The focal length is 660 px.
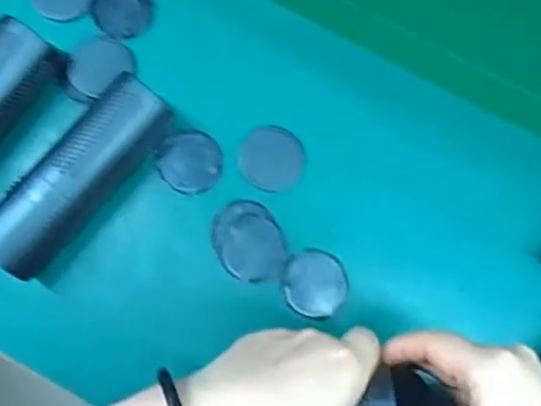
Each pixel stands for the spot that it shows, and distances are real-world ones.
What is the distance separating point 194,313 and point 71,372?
0.324 feet

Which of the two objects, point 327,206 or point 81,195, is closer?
point 81,195

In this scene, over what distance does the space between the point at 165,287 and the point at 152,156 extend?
10.3 centimetres

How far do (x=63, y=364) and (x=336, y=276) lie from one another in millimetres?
215

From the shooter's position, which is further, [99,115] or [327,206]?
[327,206]

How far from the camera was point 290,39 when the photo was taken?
1.839 feet

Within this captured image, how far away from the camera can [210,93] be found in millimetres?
542

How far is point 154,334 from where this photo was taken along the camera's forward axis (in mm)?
506

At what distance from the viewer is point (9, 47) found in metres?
0.49

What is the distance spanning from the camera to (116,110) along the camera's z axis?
480 millimetres

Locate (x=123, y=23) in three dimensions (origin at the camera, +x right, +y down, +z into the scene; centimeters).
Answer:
(-12.2, -14.9, 53.6)

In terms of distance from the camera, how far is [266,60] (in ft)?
1.82

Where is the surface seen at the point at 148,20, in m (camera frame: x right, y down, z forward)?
(-0.102, -0.153, 0.541)

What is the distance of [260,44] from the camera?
55.7cm

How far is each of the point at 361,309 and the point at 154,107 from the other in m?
0.22

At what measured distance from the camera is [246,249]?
0.51 meters

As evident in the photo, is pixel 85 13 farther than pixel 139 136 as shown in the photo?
Yes

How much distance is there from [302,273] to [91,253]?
16.5 centimetres

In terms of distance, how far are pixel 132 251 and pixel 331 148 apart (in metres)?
0.18

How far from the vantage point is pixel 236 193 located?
1.696ft

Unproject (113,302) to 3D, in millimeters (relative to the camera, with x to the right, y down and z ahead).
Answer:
(-120, 75, 509)
